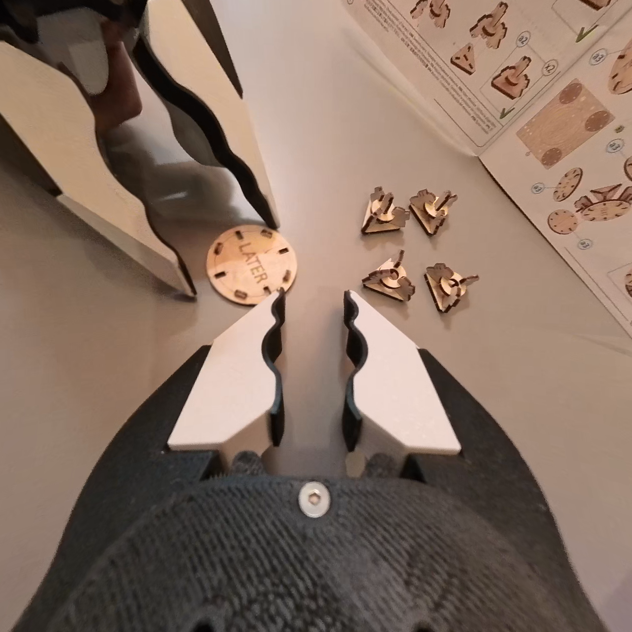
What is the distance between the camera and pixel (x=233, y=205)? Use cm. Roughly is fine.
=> 17 centimeters
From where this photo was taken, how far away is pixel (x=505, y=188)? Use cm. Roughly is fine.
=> 21 centimeters
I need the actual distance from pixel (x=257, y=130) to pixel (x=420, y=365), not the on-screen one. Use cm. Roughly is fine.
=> 20 centimeters
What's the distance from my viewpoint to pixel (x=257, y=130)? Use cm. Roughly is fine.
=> 19 centimeters
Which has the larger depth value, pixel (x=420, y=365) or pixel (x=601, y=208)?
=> pixel (x=601, y=208)
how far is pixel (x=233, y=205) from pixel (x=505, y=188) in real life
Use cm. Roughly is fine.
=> 21 centimeters
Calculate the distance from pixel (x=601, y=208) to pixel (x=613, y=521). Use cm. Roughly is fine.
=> 20 centimeters
